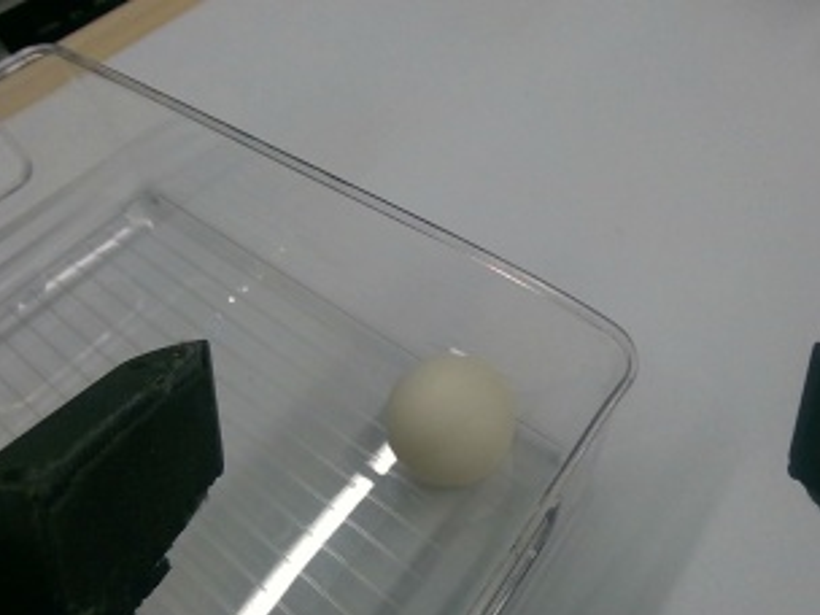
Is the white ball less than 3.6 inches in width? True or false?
true
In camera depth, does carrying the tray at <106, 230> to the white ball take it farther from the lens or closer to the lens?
closer
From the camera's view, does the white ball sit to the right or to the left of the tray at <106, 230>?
right
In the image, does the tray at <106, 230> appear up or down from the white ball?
up
